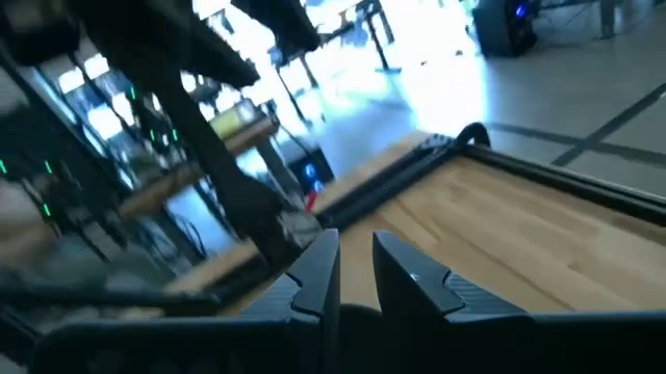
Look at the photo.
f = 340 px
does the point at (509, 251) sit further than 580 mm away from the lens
no
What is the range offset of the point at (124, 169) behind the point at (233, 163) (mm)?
About 1250 mm further away.
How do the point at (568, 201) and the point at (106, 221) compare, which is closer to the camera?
The point at (568, 201), by the look of it.
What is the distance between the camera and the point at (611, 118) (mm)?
About 1849 mm.
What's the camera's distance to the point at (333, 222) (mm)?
592 mm or so.
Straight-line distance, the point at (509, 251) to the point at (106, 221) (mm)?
Somewhere around 1662 mm.
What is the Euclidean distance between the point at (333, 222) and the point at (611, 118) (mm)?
My estimate is 2036 mm.
